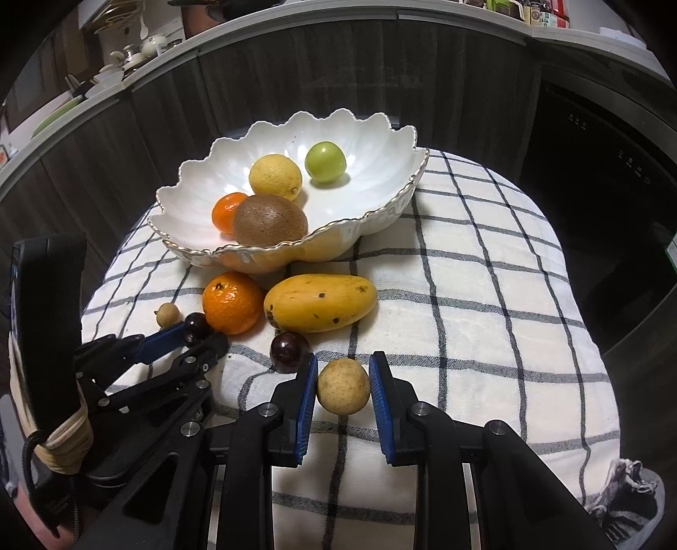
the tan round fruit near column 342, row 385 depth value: 10.4 centimeters
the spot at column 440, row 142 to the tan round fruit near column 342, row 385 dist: 79.4 centimeters
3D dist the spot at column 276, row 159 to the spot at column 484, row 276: 22.9 centimeters
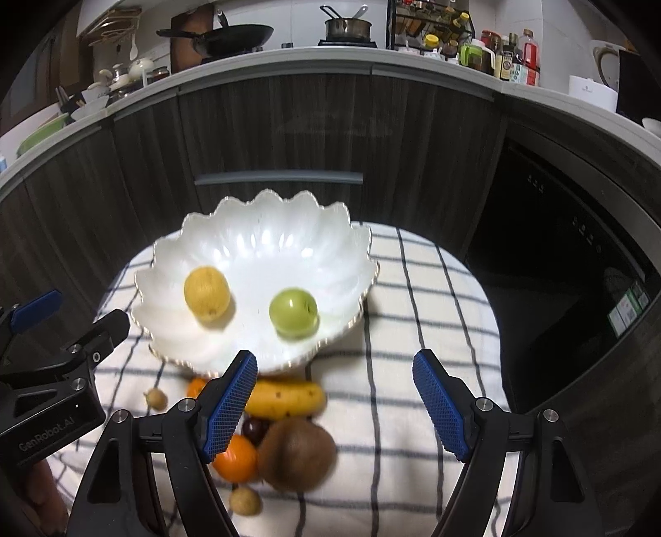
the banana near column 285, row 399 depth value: 18.6 centimeters
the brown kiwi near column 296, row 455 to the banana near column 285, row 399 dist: 4.8 centimeters
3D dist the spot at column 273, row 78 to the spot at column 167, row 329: 68.1 centimeters
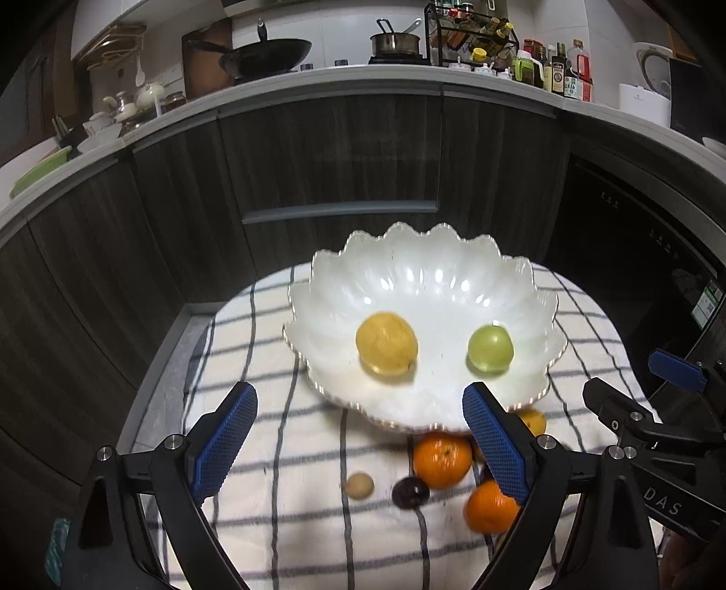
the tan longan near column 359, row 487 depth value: 18.5 centimeters
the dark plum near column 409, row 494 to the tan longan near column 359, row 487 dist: 4.0 centimeters
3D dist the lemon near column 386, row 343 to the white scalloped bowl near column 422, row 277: 16.3 centimeters
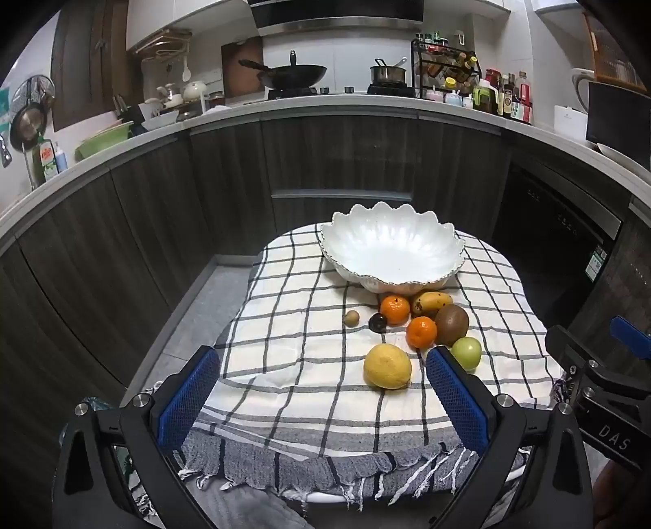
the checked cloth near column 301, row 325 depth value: 39.4 centimeters
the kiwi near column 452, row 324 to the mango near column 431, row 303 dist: 5.3 centimeters
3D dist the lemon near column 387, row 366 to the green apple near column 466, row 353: 11.8 centimeters
